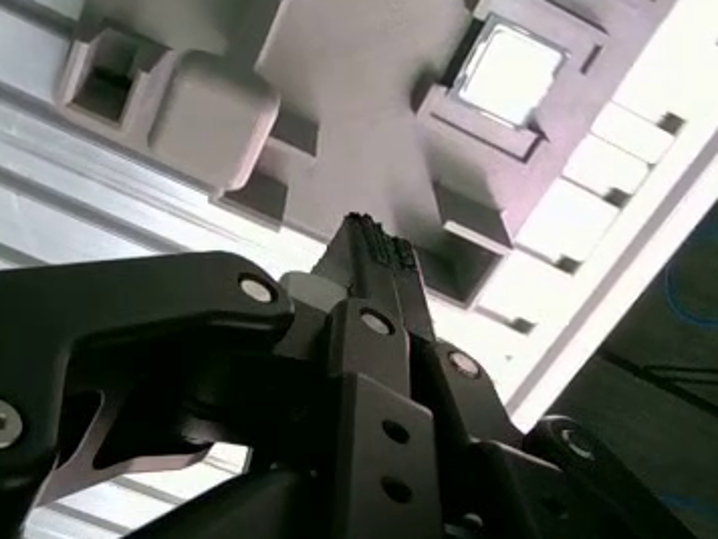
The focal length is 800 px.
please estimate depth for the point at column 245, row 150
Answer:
21.6 cm
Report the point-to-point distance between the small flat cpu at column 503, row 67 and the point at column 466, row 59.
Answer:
1.5 cm
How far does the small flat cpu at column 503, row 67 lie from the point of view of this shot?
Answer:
33.4 cm
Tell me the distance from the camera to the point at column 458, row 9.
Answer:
33.5 cm
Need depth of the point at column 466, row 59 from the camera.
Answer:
33.5 cm
